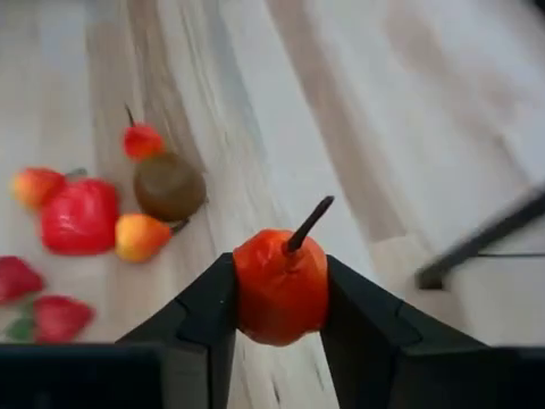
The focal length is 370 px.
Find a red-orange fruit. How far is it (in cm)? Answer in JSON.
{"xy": [278, 283], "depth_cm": 8.9}
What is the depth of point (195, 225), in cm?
26.2
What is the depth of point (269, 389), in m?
0.216
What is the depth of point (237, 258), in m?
0.099
